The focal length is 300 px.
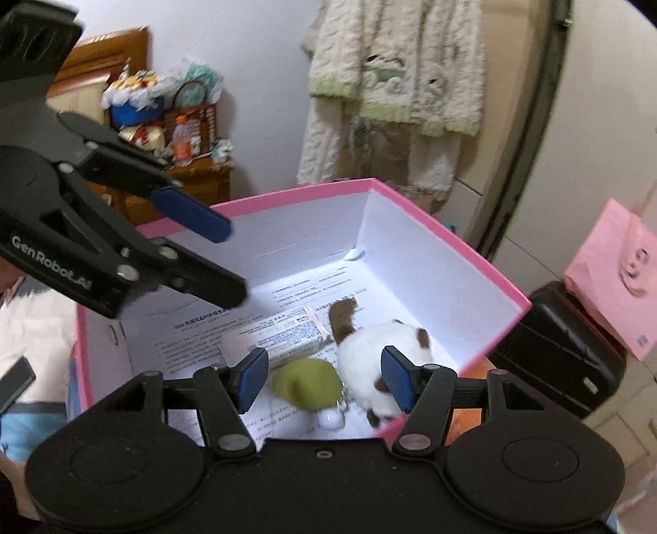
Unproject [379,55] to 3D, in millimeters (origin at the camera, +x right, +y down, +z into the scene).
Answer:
(144, -603, 625)

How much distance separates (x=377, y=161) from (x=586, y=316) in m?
1.057

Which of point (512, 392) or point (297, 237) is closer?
point (512, 392)

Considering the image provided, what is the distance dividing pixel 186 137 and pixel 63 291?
101.8 cm

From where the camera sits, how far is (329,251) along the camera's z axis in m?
0.347

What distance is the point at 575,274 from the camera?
554 millimetres

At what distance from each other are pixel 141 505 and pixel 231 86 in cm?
139.0

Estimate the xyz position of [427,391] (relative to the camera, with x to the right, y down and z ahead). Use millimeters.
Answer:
(30, 31, 83)

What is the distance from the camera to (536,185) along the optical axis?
693 mm

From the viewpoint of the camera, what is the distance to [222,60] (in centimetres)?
95.0

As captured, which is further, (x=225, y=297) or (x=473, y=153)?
(x=473, y=153)

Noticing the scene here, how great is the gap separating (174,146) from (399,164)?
2.921 ft

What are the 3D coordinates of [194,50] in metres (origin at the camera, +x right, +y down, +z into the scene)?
(-0.515, -0.935, 0.864)

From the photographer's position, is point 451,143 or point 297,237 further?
point 451,143

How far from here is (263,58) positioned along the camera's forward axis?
3.331ft

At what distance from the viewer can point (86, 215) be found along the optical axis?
0.287ft

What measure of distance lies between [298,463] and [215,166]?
3.422 ft

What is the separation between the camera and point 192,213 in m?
0.176

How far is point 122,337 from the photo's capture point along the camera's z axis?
23.0cm

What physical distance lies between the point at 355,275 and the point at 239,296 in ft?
0.768

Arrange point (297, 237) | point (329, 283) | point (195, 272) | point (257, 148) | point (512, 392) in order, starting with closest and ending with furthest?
point (512, 392) < point (195, 272) < point (297, 237) < point (329, 283) < point (257, 148)

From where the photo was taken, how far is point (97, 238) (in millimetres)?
81

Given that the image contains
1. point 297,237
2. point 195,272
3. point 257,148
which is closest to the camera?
point 195,272
